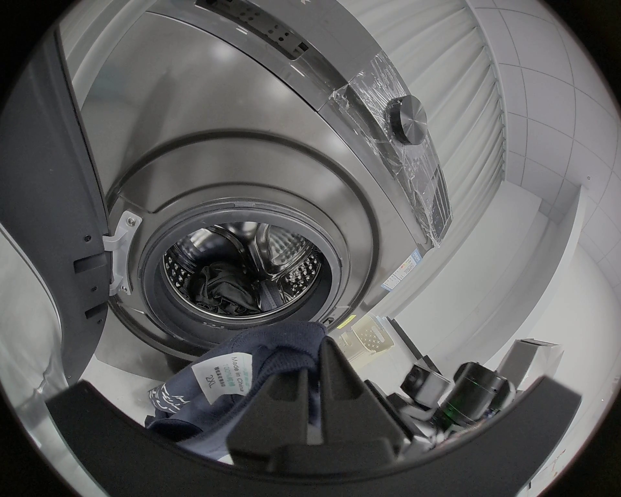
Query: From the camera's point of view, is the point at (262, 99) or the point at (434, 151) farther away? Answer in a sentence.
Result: The point at (434, 151) is the more distant one.
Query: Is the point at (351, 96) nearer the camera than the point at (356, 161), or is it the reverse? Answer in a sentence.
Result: That's the point at (351, 96).
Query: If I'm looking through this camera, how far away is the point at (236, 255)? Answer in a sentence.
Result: It's roughly 508mm from the lens.
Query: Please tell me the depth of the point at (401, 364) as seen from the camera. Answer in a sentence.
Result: I'd estimate 1419mm.
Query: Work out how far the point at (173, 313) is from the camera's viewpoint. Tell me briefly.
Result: Approximately 237mm.
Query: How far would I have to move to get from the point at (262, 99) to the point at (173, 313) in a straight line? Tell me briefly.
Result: 343mm
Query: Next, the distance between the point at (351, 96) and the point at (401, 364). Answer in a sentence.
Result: The distance is about 2110mm.
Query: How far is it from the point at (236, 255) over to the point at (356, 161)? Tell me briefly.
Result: About 460mm apart.
